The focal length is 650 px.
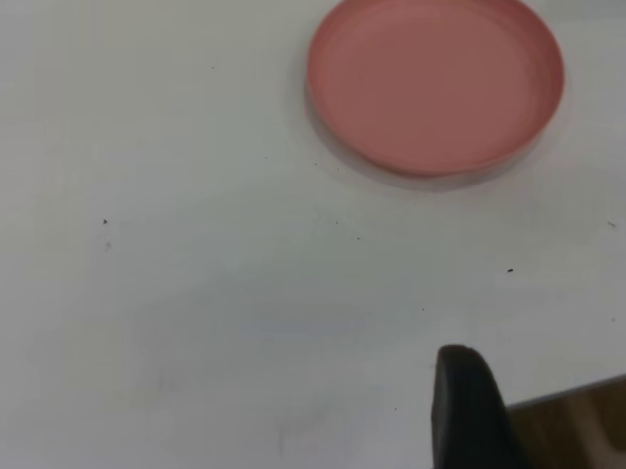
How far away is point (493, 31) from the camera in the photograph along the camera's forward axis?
0.554 meters

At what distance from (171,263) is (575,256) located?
0.284 m

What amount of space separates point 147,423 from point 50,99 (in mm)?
285

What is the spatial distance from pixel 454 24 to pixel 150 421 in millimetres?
399

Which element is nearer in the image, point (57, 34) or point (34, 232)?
point (34, 232)

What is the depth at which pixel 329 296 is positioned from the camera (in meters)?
0.452

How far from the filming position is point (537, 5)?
1.868ft

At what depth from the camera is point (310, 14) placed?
0.576 metres

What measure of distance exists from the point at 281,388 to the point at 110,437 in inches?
4.36

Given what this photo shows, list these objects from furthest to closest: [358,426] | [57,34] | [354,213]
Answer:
[57,34]
[354,213]
[358,426]

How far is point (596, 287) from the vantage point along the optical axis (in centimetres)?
44.7

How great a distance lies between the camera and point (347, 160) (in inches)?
19.83

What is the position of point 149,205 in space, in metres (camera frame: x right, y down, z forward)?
(-0.123, -0.022, 0.492)

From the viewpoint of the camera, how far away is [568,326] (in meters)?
0.435

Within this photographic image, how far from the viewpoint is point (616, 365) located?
422 mm

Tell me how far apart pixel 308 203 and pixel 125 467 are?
217mm

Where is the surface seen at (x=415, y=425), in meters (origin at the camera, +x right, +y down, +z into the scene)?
(0.064, 0.120, 0.410)

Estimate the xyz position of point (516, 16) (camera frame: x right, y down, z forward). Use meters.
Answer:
(0.168, -0.181, 0.548)

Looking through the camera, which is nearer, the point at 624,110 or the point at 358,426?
the point at 358,426

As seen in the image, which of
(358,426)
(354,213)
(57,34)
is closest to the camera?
(358,426)

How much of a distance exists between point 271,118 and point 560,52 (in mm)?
232

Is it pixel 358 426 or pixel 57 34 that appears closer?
pixel 358 426

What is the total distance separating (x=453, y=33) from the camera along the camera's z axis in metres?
0.555
